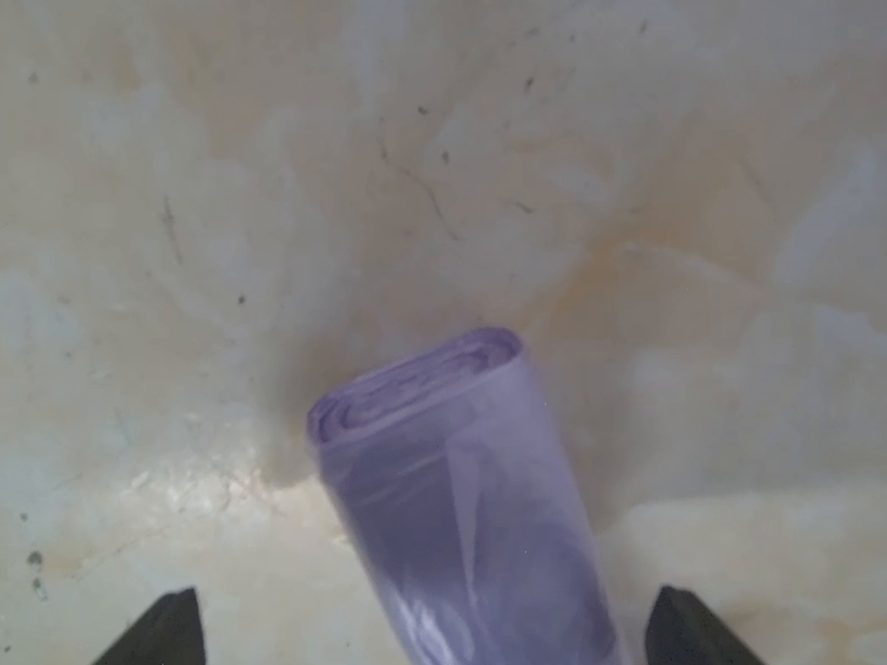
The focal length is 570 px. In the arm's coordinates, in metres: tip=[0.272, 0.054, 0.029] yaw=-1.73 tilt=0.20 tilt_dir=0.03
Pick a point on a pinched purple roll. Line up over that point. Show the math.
Pinched purple roll: at (444, 469)
Spot straight below the gripper: (434, 601)
Gap right in the image: about 0.002 m
Gap up in the image: about 0.026 m
Image right, in the arm's axes = (cos(yaw), sin(yaw)) = (cos(-1.73), sin(-1.73)) = (-0.159, -0.987)
Image up, in the arm's axes = (-sin(yaw), cos(yaw)) = (0.987, -0.159)
Move = gap right * image right + gap up * image up = 0.002 * (-0.159, -0.987) + 0.026 * (0.987, -0.159) = (0.025, -0.006) m
Target = tip + move = (0.272, 0.054) + (0.025, -0.006) = (0.297, 0.048) m
Length of the move = sqrt(0.025^2 + (-0.006)^2) = 0.026 m
Already lined up (within 0.02 m)? 0.026 >= 0.02, so no
